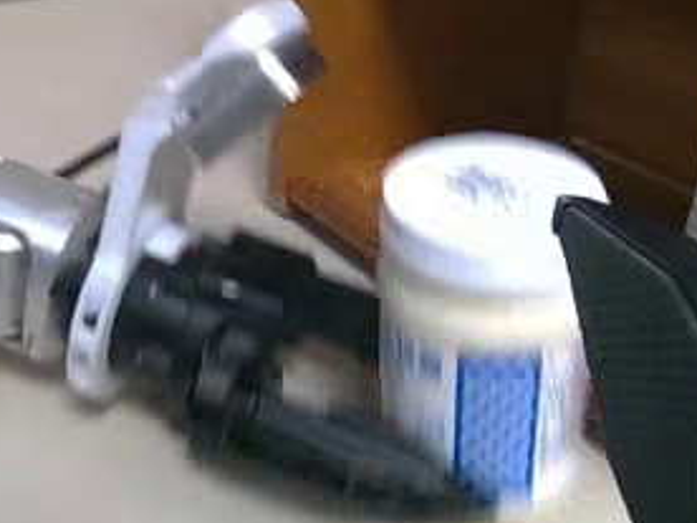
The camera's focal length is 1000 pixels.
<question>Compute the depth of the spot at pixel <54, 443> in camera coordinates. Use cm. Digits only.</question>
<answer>27.6</answer>
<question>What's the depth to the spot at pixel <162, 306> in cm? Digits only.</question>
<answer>26.8</answer>
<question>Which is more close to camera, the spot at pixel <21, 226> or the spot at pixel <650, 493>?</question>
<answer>spot at pixel <650, 493></answer>
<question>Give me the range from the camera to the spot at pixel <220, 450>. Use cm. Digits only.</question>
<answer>27.1</answer>
